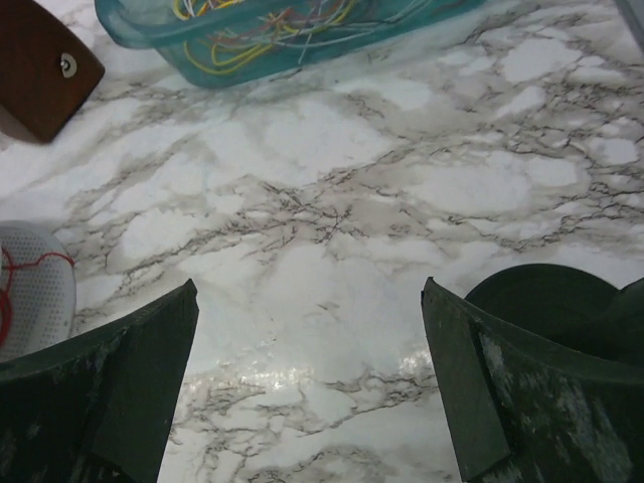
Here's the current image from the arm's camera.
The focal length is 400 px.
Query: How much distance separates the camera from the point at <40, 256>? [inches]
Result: 12.7
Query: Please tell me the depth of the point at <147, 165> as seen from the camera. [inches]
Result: 13.6
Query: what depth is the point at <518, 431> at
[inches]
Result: 3.1
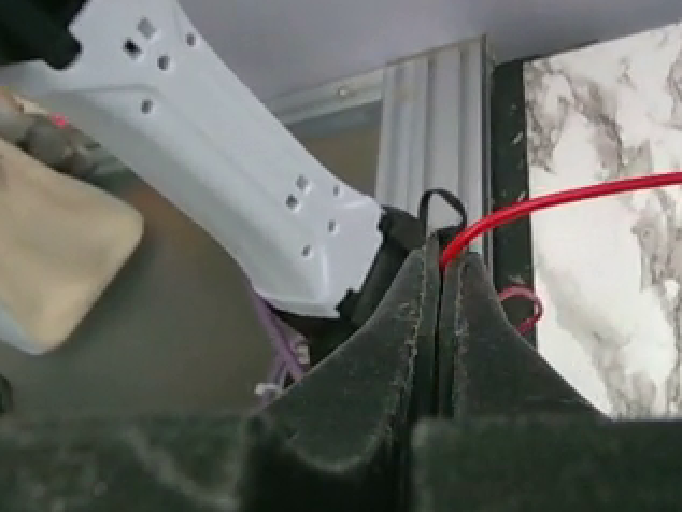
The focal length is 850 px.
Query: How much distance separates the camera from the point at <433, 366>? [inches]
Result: 3.8
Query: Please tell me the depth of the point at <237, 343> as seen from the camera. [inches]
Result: 26.0
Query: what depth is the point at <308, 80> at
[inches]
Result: 30.4
